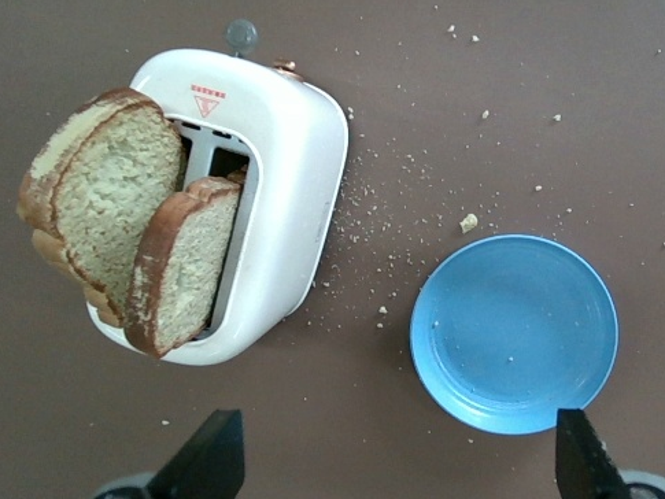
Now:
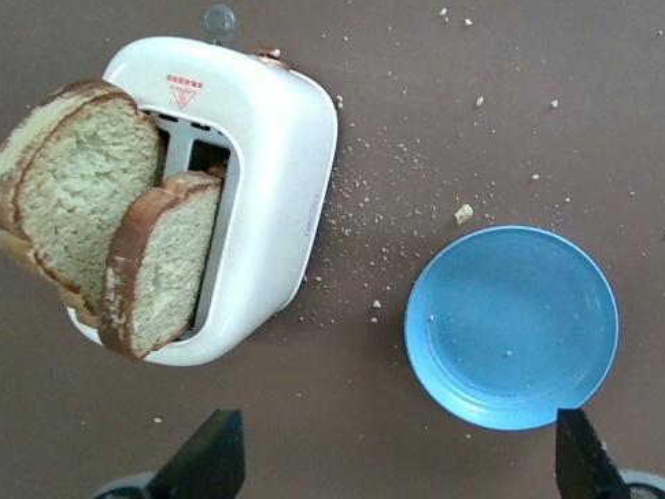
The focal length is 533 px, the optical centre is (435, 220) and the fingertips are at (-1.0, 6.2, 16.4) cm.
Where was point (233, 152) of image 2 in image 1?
[253, 160]
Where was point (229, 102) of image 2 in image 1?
[250, 112]
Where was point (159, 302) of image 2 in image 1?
[181, 301]
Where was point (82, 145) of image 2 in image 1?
[113, 151]
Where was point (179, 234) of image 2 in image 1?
[202, 236]
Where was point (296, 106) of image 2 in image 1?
[311, 116]
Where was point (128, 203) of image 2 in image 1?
[151, 206]
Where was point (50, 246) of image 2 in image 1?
[80, 245]
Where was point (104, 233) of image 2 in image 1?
[129, 235]
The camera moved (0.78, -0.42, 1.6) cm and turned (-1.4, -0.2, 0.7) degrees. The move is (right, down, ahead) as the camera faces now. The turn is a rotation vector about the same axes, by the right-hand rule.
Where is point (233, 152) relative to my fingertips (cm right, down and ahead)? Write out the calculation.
Same point in image 1: (253, 160)
Lens distortion: small
Corrected for the turn = (253, 160) rotated by (1.4, 0.2, -0.7) degrees = (254, 149)
Parallax in x = 254 - 233 = 21 px
Pixels from centre = 254 - 435 = -181 px
Depth = (focal length · move right - pixels from centre · move ahead) / parallax = (533 · 0.78 - (-181) · 1.6) / 21 = (415.74 - (-289.6)) / 21 = 705.34 / 21 = 33.6 cm
Right of the camera = (x - centre x) · depth / focal length = (233 - 435) · 33.6 / 533 = -12.7 cm
Down from the camera = (y - centre y) · depth / focal length = (152 - 220) · 33.6 / 533 = -4.3 cm
Offset = (right, down, depth) - fingertips = (-12.7, -4.3, 33.6) - (-1.0, 6.2, 16.4) = (-11.7, -10.5, 17.2) cm
Between the fingers? no
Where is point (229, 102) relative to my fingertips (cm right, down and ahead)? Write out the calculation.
Same point in image 1: (250, 112)
Lens distortion: small
Corrected for the turn = (250, 112) rotated by (1.4, 0.2, -0.7) degrees = (250, 101)
Parallax in x = 250 - 229 = 21 px
Pixels from centre = 250 - 435 = -185 px
Depth = (focal length · move right - pixels from centre · move ahead) / parallax = (533 · 0.78 - (-185) · 1.6) / 21 = (415.74 - (-296)) / 21 = 711.74 / 21 = 33.9 cm
Right of the camera = (x - centre x) · depth / focal length = (229 - 435) · 33.9 / 533 = -13.1 cm
Down from the camera = (y - centre y) · depth / focal length = (102 - 220) · 33.9 / 533 = -7.5 cm
Offset = (right, down, depth) - fingertips = (-13.1, -7.5, 33.9) - (-1.0, 6.2, 16.4) = (-12.1, -13.7, 17.5) cm
Between the fingers? no
